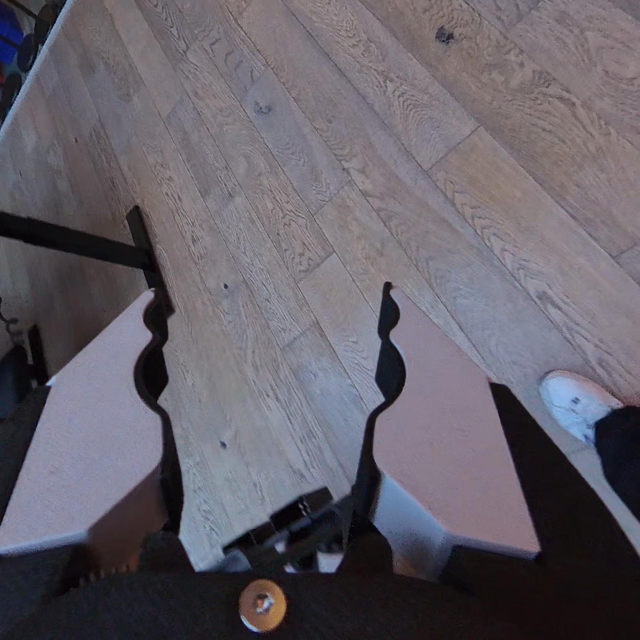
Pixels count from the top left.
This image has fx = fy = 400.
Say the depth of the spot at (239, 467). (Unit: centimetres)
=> 136.2 cm
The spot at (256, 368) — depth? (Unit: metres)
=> 1.362 m
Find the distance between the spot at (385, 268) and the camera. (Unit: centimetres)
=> 117.5 cm
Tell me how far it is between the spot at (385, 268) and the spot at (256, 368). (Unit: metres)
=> 0.542 m
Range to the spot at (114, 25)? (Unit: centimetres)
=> 198.1 cm
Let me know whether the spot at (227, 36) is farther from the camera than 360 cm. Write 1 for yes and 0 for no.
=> 0
